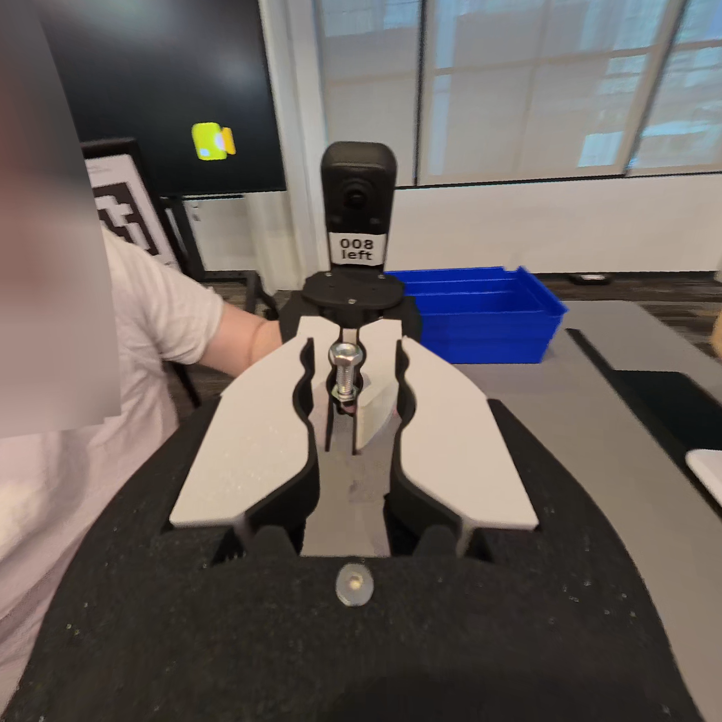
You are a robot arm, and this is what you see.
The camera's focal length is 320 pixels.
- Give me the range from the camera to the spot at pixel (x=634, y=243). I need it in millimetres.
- 2608 mm from the camera.
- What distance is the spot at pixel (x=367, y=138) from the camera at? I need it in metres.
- 2.498 m from the camera.
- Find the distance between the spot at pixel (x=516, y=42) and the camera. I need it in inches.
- It's about 83.6 in away.
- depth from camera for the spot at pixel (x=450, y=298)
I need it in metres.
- It's 0.681 m away.
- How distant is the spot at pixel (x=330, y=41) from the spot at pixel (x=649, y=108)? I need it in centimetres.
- Approximately 224.9 cm.
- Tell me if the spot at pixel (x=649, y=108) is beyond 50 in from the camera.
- Yep.
